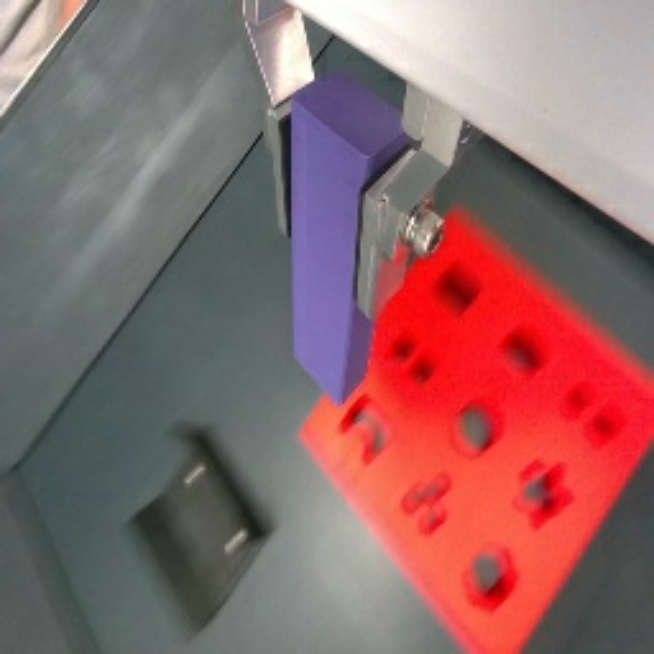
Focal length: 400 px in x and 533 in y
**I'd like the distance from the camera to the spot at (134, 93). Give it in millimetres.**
481 mm

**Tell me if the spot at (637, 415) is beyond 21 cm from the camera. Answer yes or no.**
yes

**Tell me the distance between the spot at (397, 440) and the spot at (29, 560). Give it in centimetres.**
45.6 cm

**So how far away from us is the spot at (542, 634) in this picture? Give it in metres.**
0.341 m

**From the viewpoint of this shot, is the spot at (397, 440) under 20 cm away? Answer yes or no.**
no

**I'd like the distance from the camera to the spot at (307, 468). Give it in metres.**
0.441 m

